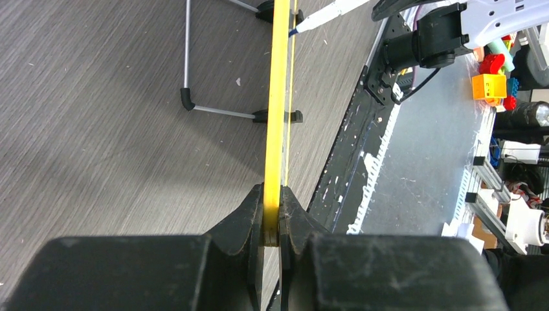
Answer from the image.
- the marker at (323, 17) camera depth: 6.9 inches.
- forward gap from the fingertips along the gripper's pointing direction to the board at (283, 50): 0.9 inches.
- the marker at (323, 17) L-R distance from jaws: 1.3 inches to the right.
